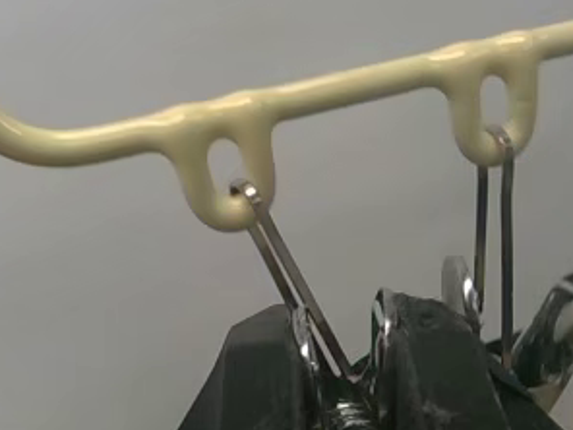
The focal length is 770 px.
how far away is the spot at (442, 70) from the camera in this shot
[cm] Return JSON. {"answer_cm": 12.8}
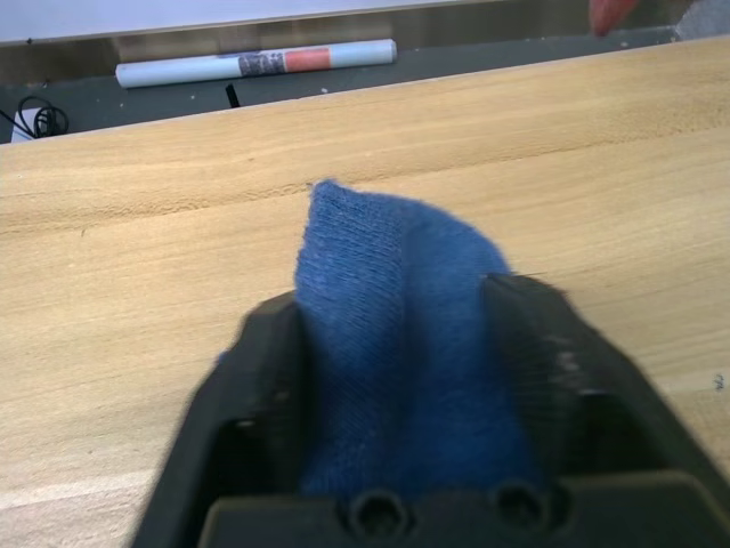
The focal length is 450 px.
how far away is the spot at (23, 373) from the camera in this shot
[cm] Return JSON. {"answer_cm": 11.6}
